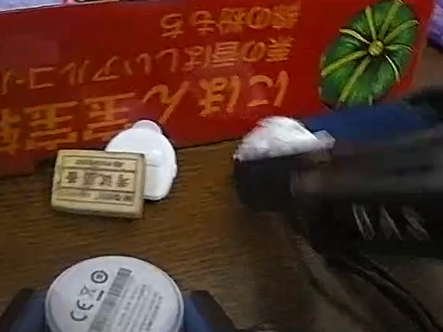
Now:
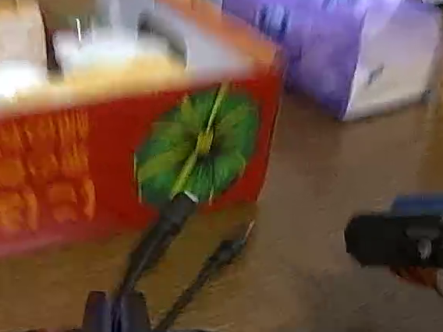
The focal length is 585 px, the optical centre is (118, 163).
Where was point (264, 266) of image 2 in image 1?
hidden
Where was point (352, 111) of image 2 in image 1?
out of view
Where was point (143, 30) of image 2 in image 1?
out of view
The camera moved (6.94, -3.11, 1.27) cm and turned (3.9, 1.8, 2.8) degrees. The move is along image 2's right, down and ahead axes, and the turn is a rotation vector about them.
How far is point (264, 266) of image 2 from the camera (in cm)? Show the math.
Same point in image 1: hidden, so can't triangulate
Estimated depth ≈ 22.7 cm
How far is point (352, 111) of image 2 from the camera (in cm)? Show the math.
Same point in image 1: out of view, so can't triangulate
Estimated depth ≈ 33.1 cm
